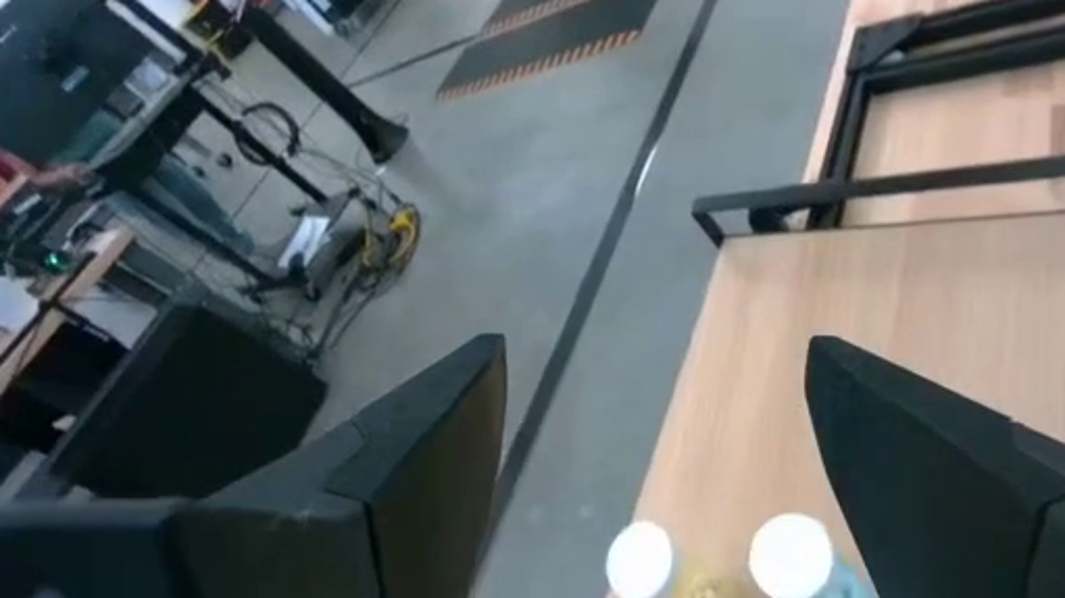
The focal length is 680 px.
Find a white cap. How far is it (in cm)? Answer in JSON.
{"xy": [640, 559], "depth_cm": 23.1}
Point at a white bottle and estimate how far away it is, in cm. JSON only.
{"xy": [803, 574], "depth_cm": 19.9}
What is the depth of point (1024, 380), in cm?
25.3
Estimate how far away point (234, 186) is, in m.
3.847
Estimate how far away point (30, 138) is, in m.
2.432
